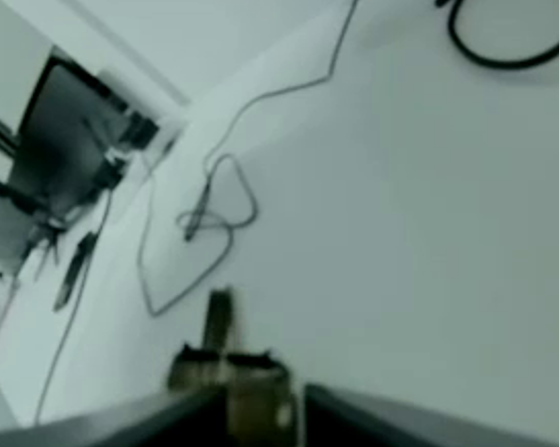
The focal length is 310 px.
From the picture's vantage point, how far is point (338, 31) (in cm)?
32.4

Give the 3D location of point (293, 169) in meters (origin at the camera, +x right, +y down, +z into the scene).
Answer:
(0.011, -0.041, 0.231)

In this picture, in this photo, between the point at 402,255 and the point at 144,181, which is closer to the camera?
the point at 402,255

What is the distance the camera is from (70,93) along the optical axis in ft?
1.703

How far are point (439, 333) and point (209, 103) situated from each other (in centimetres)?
48.7

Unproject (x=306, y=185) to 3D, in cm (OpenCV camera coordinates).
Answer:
(1.8, -2.6, 21.1)

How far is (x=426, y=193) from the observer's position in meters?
0.148

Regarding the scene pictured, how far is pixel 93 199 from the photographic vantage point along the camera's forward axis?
793 millimetres

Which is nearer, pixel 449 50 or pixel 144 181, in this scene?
pixel 449 50

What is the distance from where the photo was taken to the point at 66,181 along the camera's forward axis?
762mm

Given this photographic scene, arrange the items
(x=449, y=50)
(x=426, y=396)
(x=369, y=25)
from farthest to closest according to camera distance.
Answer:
1. (x=369, y=25)
2. (x=449, y=50)
3. (x=426, y=396)

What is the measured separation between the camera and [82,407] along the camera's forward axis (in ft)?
0.816

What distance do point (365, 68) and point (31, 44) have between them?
3.240 feet

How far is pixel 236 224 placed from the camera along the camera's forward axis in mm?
241

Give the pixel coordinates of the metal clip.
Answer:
(248, 429)

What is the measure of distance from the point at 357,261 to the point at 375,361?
51mm

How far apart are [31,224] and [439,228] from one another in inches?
34.49

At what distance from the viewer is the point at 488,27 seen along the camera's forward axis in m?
0.176
